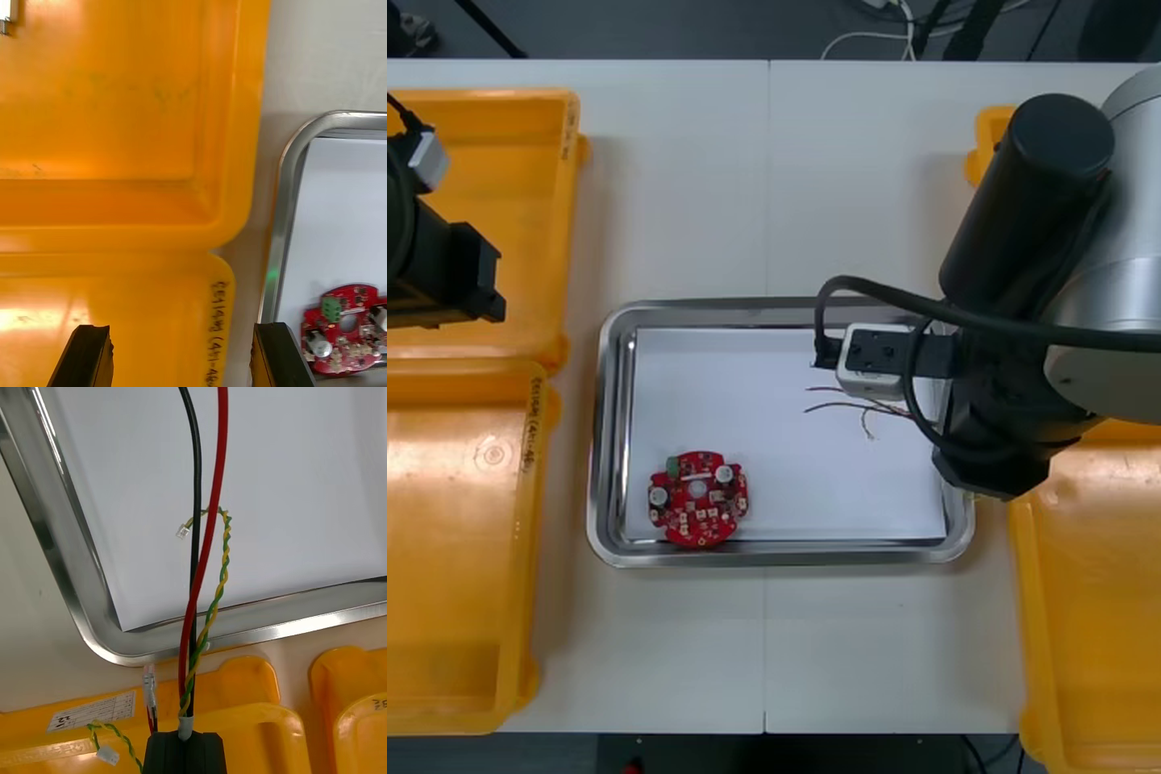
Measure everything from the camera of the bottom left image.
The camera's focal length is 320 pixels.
<question>What distance separates the spot at (306,413) from the camera?</question>
<answer>0.201m</answer>
<question>What distance separates the metal tray at (50,541) from the camera?</question>
<answer>0.200m</answer>
<question>What distance separates the spot at (282,604) from the camera?</question>
<answer>0.234m</answer>
<question>What distance separates the spot at (130,725) from the camera?</question>
<answer>0.210m</answer>
<question>What distance separates the spot at (49,635) from the camera?</question>
<answer>0.262m</answer>
<question>What distance separates the spot at (44,621) from the camera?</question>
<answer>0.258m</answer>
<question>How distant is the spot at (306,413) from the metal tray at (50,541)?</question>
<answer>0.180m</answer>
<question>How far back from the lens is the spot at (178,437)?</question>
<answer>0.207m</answer>
